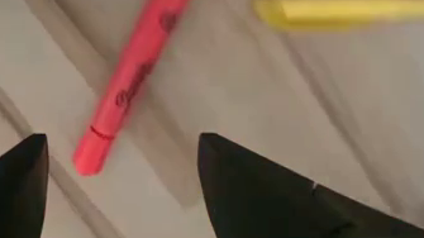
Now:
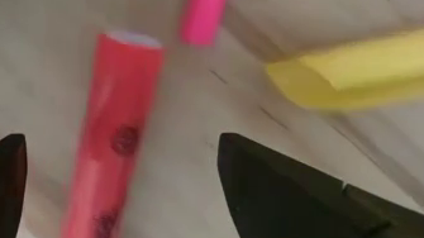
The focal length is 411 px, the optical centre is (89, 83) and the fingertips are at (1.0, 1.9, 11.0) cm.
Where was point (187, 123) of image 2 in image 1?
[201, 26]
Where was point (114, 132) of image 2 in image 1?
[163, 14]
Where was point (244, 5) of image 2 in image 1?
out of view
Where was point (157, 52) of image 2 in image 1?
out of view
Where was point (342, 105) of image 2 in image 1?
[289, 29]
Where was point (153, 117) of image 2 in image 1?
[183, 19]
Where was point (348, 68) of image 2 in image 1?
[299, 9]
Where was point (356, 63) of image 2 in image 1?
[304, 7]
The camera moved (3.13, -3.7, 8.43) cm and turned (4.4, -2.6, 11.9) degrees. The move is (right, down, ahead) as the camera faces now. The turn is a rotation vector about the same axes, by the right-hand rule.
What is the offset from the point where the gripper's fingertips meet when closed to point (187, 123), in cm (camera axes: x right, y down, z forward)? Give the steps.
In image 1: (201, 26)
Lens distortion: small
Corrected for the turn = (201, 26) rotated by (-4.4, 2.6, -11.9) degrees = (209, 33)
Disparity in y = 33 − 123 = -90 px
Pixels from centre = 33 − 83 = -50 px
Depth = (focal length × move down − pixels from centre × move ahead) ÷ disparity = (411 × (-3.7) − (-50) × 8.43) ÷ (-90) = (-1520.7 − (-421.5)) ÷ (-90) = -1099.2 ÷ (-90) = 12.2 cm
Right of the camera = (x − centre x) × depth ÷ focal length = (187 − 89) × 12.2 ÷ 411 = 2.9 cm
Down from the camera = (y − centre y) × depth ÷ focal length = (123 − 83) × 12.2 ÷ 411 = 1.2 cm
Offset = (right, down, depth) − fingertips = (2.9, 1.2, 12.2) − (1.0, 1.9, 11.0) = (1.9, -0.7, 1.2) cm
Between the fingers? maybe
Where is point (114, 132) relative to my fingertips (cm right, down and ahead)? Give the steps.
In image 1: (163, 14)
Lens distortion: small
Corrected for the turn = (163, 14) rotated by (-4.4, 2.6, -11.9) degrees = (169, 30)
Disparity in y = 30 − 132 = -102 px
Pixels from centre = 30 − 83 = -53 px
Depth = (focal length × move down − pixels from centre × move ahead) ÷ disparity = (411 × (-3.7) − (-53) × 8.43) ÷ (-102) = (-1520.7 − (-446.79)) ÷ (-102) = -1073.91 ÷ (-102) = 10.5 cm
Right of the camera = (x − centre x) × depth ÷ focal length = (114 − 89) × 10.5 ÷ 411 = 0.6 cm
Down from the camera = (y − centre y) × depth ÷ focal length = (132 − 83) × 10.5 ÷ 411 = 1.3 cm
Offset = (right, down, depth) − fingertips = (0.6, 1.3, 10.5) − (1.0, 1.9, 11.0) = (-0.4, -0.6, -0.5) cm
Between the fingers? yes
